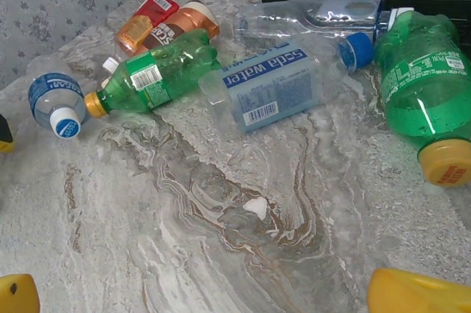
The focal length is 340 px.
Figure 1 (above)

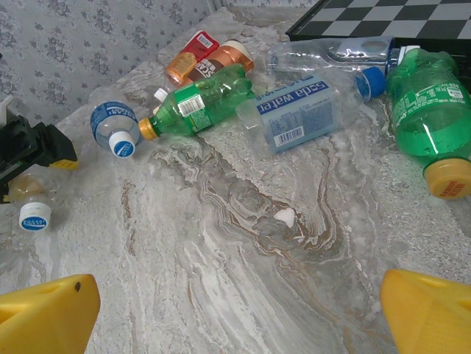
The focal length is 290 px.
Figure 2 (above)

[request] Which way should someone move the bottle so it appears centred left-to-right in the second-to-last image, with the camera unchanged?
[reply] Left.
